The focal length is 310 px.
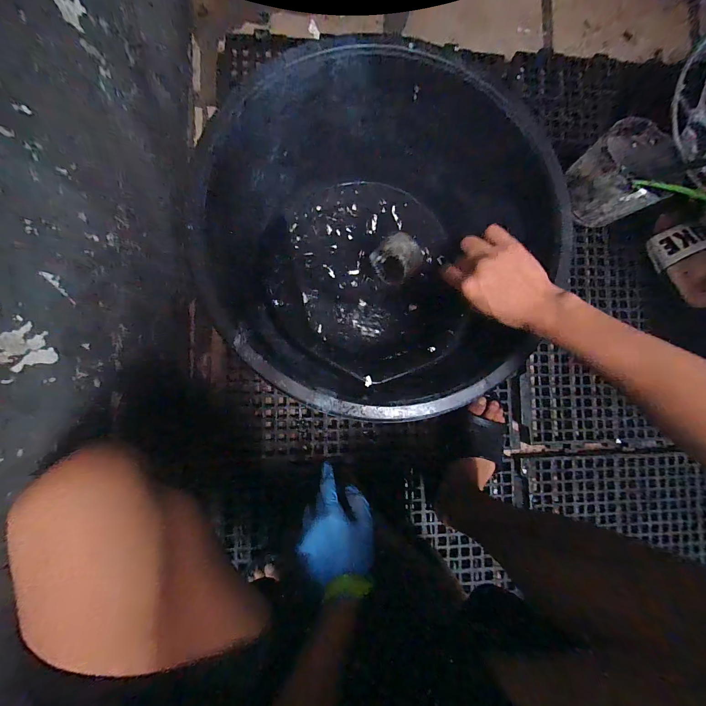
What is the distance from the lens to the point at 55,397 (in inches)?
12.63

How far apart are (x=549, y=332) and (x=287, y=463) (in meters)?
0.530

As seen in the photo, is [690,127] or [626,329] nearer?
[626,329]

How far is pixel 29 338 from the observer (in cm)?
29.5

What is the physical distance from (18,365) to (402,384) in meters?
0.442

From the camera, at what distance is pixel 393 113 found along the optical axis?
1.948ft

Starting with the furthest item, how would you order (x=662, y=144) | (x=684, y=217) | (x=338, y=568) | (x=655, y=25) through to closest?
(x=655, y=25)
(x=684, y=217)
(x=662, y=144)
(x=338, y=568)

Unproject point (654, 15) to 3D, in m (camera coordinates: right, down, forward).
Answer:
(0.764, -0.856, 0.792)

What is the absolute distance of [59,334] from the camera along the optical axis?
0.328 metres

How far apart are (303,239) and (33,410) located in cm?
48.4

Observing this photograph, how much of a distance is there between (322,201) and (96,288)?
17.04 inches

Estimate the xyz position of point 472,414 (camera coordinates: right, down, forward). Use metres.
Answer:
(0.233, 0.121, 0.611)

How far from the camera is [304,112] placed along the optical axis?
0.495 m

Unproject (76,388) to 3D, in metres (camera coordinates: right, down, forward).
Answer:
(-0.310, 0.040, 0.350)

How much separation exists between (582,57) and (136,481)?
120.6cm

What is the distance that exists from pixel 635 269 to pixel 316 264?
2.355 ft

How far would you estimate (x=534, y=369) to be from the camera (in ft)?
2.252

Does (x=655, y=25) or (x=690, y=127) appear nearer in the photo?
(x=690, y=127)

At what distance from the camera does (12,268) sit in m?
0.282

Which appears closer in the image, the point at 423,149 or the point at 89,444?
the point at 89,444

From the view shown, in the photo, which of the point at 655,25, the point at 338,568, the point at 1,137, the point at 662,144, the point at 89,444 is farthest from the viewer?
the point at 655,25

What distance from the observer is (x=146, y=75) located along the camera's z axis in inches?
19.99

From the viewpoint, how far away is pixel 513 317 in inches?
13.78
